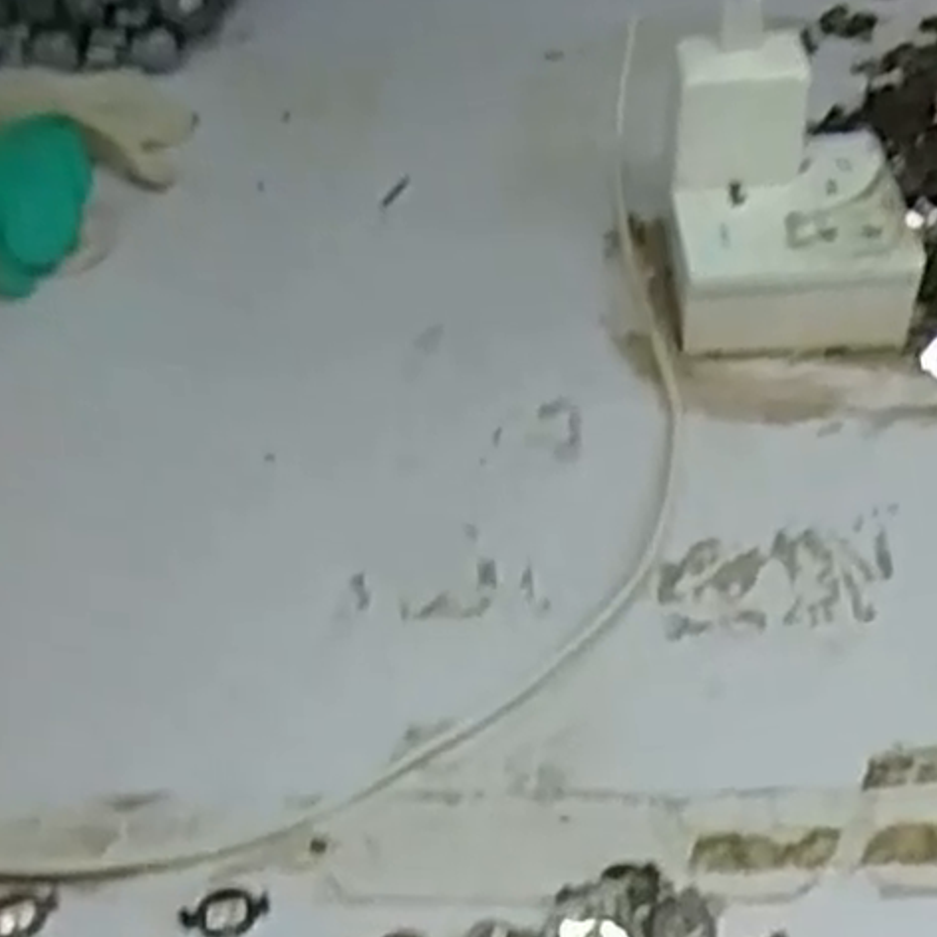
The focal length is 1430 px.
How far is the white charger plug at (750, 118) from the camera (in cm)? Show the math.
Endpoints: (768, 30), (767, 185)
Real span ≈ 5.8 cm
Apparent span = sqrt((768 - 767)^2 + (185 - 30)^2) = 155 px
Depth = focal length * real span / apparent span = 1430 * 5.8 / 155 = 53.5 cm
